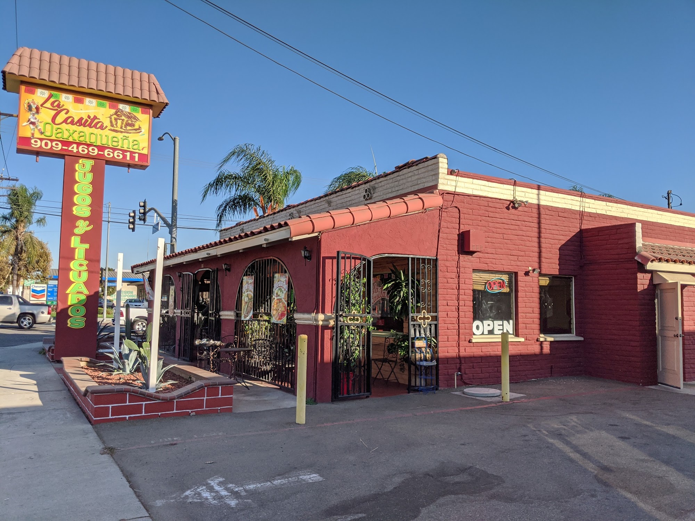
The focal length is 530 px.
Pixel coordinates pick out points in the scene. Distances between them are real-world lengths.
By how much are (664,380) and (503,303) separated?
3.36 m

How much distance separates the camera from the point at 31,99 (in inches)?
456

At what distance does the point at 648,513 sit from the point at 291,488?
293cm

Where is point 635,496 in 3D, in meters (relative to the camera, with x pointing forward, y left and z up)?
(4.56, -2.49, -2.04)

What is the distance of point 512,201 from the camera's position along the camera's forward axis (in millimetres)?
10961

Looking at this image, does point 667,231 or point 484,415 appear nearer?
point 484,415

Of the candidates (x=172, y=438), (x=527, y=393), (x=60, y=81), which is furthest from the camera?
(x=60, y=81)

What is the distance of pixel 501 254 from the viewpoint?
10.7 m

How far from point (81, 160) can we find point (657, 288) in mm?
12852

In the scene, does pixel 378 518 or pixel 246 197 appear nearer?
pixel 378 518

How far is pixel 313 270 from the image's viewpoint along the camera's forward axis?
8.59 metres

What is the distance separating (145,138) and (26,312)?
18.7 meters

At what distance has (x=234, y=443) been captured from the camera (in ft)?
19.9

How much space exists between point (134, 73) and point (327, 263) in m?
8.05

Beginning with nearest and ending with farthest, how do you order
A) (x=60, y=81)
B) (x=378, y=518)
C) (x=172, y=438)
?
1. (x=378, y=518)
2. (x=172, y=438)
3. (x=60, y=81)

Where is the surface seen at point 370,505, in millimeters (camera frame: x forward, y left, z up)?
(4316, -192, -2003)

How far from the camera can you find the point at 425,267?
9.81 meters

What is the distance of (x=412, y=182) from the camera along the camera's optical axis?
10805mm

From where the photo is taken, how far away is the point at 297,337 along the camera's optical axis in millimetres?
8906

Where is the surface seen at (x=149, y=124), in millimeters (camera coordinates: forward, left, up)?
(12930, 4851, 3335)

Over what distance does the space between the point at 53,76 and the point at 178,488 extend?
1059 centimetres

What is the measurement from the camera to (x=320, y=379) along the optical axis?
841 cm

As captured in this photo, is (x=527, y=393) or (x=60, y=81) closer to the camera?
(x=527, y=393)
